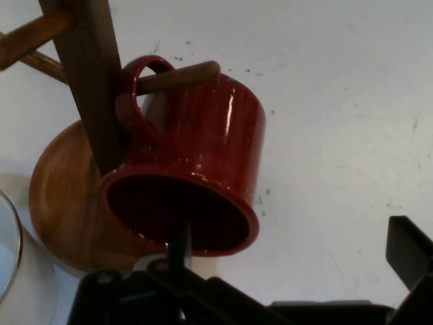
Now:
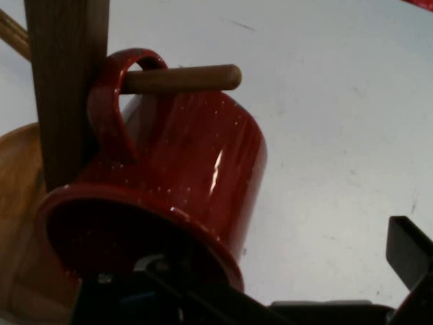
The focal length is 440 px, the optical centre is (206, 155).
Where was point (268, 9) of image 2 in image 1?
out of view
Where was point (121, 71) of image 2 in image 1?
[134, 79]
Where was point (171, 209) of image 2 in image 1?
[192, 174]
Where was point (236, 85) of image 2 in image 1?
[217, 75]
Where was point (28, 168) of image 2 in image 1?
[82, 158]
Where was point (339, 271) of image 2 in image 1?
[351, 193]
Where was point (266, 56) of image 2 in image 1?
[263, 14]
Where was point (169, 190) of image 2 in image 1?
[186, 160]
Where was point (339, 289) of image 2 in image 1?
[352, 208]
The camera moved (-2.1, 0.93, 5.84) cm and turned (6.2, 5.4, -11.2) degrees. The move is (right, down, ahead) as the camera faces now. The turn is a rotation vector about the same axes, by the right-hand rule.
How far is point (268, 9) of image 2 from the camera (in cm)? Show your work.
In image 1: out of view, so can't triangulate
Estimated depth ≈ 49.0 cm
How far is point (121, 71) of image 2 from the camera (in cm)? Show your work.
In image 1: (134, 79)
Lens distortion: small
Without the rotation = (134, 79) rotated by (-6.2, -5.4, 11.2) degrees = (104, 110)
Shift in y = 110 - 71 = 39 px
Pixels from centre = 110 - 155 = -45 px
Depth = (focal length · move down - pixels from centre · move ahead) / shift = (440 · 0.93 - (-45) · 5.84) / 39 = (409.2 - (-262.8)) / 39 = 672 / 39 = 17.2 cm
